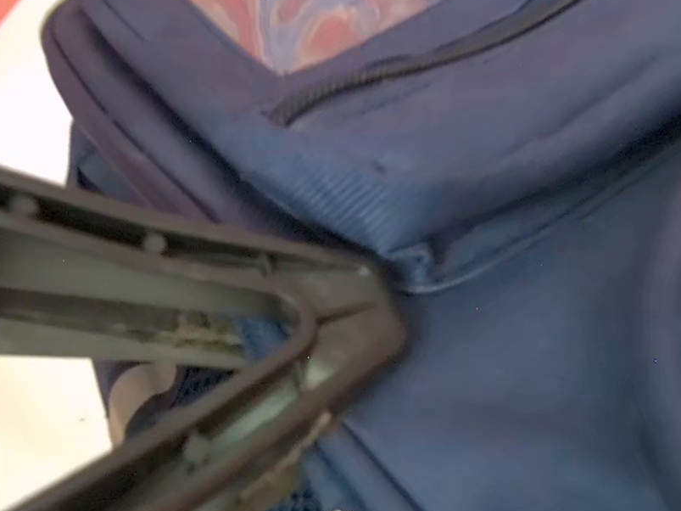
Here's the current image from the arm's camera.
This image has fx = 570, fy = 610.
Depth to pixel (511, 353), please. 3.1 inches
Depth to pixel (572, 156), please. 3.4 inches
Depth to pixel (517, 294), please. 3.3 inches
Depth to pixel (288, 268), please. 3.4 inches
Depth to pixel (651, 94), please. 3.5 inches
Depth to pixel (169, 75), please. 4.8 inches
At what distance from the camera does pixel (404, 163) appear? 3.4 inches
